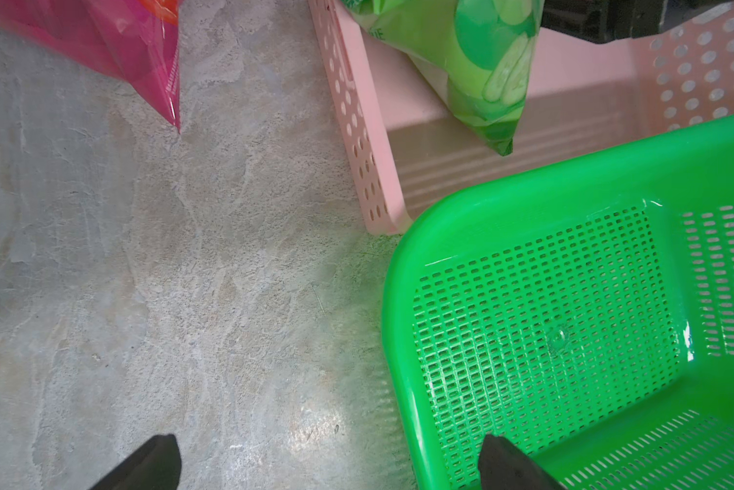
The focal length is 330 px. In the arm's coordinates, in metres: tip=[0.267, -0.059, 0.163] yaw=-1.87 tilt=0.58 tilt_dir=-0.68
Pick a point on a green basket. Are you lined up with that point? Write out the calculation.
Green basket: at (534, 193)
Where the gripper would land: (286, 344)
Offset right in the image ≈ 0.124 m
Offset up in the image ≈ 0.087 m
Image right, in the arm's axes = (cos(yaw), sin(yaw)) = (cos(-1.87), sin(-1.87)) = (-0.295, -0.956)
Image up, in the arm's axes = (-sin(yaw), cos(yaw)) = (0.956, -0.295)
Move = offset right × image right + offset up × image up = 0.124 × (-0.295, -0.956) + 0.087 × (0.956, -0.295) = (0.047, -0.144) m
Goal = tip + move = (0.267, -0.059) + (0.047, -0.144) = (0.314, -0.203) m
Length of the move = √(0.047² + (-0.144)²) = 0.151 m
Lined up (within 0.02 m)? 0.151 ≥ 0.02, so no
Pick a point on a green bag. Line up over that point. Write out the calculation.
Green bag: at (473, 46)
Where the gripper would land: (286, 344)
Offset right in the image ≈ 0.090 m
Offset up in the image ≈ 0.161 m
Image right, in the arm's axes = (cos(yaw), sin(yaw)) = (cos(-1.87), sin(-1.87)) = (-0.295, -0.956)
Image up, in the arm's axes = (-sin(yaw), cos(yaw)) = (0.956, -0.295)
Move = offset right × image right + offset up × image up = 0.090 × (-0.295, -0.956) + 0.161 × (0.956, -0.295) = (0.127, -0.134) m
Goal = tip + move = (0.267, -0.059) + (0.127, -0.134) = (0.394, -0.193) m
Length of the move = √(0.127² + (-0.134)²) = 0.185 m
Already lined up (within 0.02 m)? 0.185 ≥ 0.02, so no
